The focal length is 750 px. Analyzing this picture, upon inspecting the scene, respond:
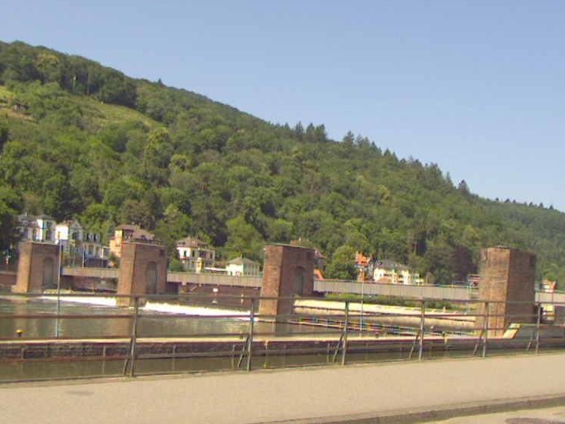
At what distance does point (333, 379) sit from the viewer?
10296mm

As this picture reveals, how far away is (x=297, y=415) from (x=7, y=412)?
3.03m

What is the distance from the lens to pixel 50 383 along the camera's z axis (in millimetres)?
8306

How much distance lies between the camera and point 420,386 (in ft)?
33.4

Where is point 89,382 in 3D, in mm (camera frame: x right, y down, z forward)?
(-2293, 1936, 8633)

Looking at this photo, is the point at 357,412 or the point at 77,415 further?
the point at 357,412

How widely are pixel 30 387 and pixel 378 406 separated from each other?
3.96 metres

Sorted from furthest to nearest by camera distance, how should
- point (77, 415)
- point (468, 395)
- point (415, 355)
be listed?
1. point (415, 355)
2. point (468, 395)
3. point (77, 415)

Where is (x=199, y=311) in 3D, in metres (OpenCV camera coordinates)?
(-1.16, 1.33, 10.37)

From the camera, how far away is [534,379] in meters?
11.7

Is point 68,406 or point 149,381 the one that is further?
point 149,381

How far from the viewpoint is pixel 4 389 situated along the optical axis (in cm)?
782

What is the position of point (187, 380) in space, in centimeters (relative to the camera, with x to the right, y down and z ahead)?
(-119, 202, 924)

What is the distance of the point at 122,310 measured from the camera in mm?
9530

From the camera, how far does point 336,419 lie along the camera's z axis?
26.7 ft

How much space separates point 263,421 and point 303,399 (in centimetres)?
138

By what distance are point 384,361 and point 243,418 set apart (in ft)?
16.8

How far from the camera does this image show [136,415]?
7152 millimetres

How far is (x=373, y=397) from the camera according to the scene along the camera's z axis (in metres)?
9.17

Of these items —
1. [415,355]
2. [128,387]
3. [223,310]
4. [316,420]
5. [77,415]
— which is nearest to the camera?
[77,415]

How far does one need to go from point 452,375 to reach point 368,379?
5.37ft

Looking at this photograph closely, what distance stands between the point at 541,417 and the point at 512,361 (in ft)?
14.4

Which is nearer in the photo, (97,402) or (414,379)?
(97,402)
